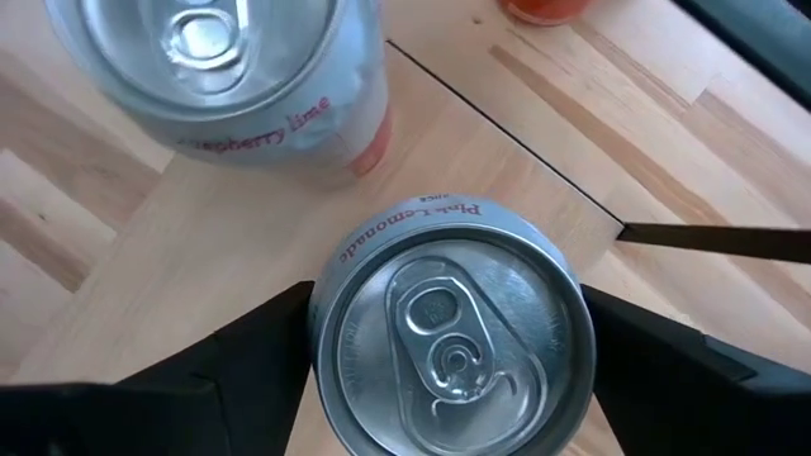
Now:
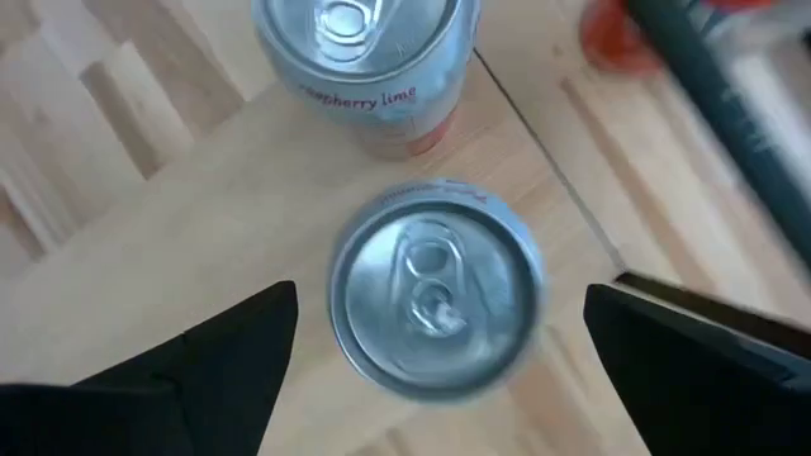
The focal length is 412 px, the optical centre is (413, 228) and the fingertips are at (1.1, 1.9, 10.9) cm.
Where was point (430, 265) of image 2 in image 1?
[437, 316]
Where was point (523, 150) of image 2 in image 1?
[478, 131]
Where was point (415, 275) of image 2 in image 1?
[422, 335]
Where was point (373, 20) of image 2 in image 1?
[240, 27]
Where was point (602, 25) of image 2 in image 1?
out of view
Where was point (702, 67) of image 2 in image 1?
out of view
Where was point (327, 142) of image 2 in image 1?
[256, 196]
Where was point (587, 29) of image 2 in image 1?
out of view
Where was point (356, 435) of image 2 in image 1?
out of view
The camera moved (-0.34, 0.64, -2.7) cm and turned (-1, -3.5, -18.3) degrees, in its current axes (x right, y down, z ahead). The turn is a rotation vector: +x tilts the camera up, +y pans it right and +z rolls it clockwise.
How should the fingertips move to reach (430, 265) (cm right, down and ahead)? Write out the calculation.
Same point in image 1: (437, 316)
Lens distortion: small
Corrected for the turn = (437, 316) rotated by (1, 3.5, 18.3) degrees = (434, 316)
Parallax in y = 316 - 265 = 51 px
Pixels from centre = 316 - 228 = 88 px
Depth = (focal length * move down - pixels from centre * move ahead) / parallax = (412 * 0.64 - 88 * (-2.7)) / 51 = (263.68 - (-237.6)) / 51 = 501.28 / 51 = 9.8 cm
Right of the camera = (x - centre x) * depth / focal length = (430 - 413) * 9.8 / 412 = 0.4 cm
Down from the camera = (y - centre y) * depth / focal length = (265 - 228) * 9.8 / 412 = 0.9 cm
Offset = (right, down, depth) - fingertips = (0.4, 0.9, 9.8) - (1.1, 1.9, 10.9) = (-0.7, -1.0, -1.1) cm
Between the fingers? maybe
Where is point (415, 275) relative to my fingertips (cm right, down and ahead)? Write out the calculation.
Same point in image 1: (422, 335)
Lens distortion: small
Corrected for the turn = (422, 335) rotated by (1, 3.5, 18.3) degrees = (414, 329)
Parallax in y = 329 - 275 = 54 px
Pixels from centre = 329 - 228 = 101 px
Depth = (focal length * move down - pixels from centre * move ahead) / parallax = (412 * 0.64 - 101 * (-2.7)) / 54 = (263.68 - (-272.7)) / 54 = 536.38 / 54 = 9.9 cm
Right of the camera = (x - centre x) * depth / focal length = (415 - 413) * 9.9 / 412 = 0.0 cm
Down from the camera = (y - centre y) * depth / focal length = (275 - 228) * 9.9 / 412 = 1.1 cm
Offset = (right, down, depth) - fingertips = (0.0, 1.1, 9.9) - (1.1, 1.9, 10.9) = (-1.1, -0.8, -1.0) cm
Between the fingers? maybe
